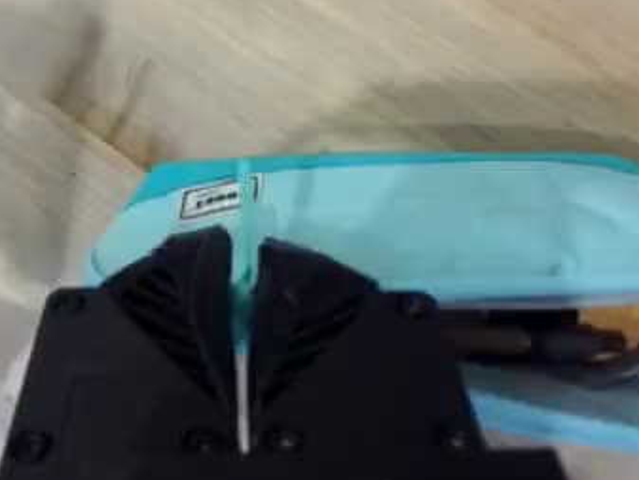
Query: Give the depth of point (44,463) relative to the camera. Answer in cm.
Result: 12.1 centimeters
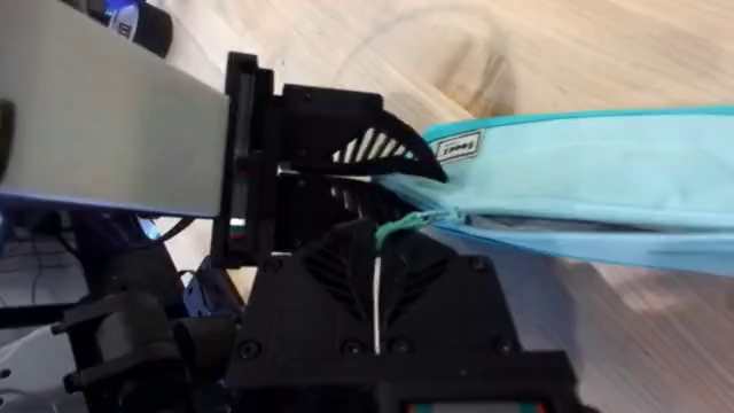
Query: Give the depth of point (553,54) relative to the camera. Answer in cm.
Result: 28.2 centimeters
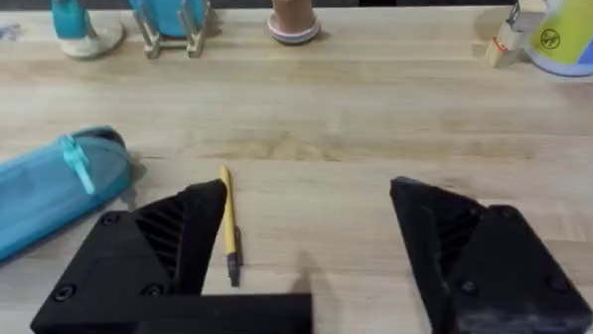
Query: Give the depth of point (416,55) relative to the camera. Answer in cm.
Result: 53.1 centimeters
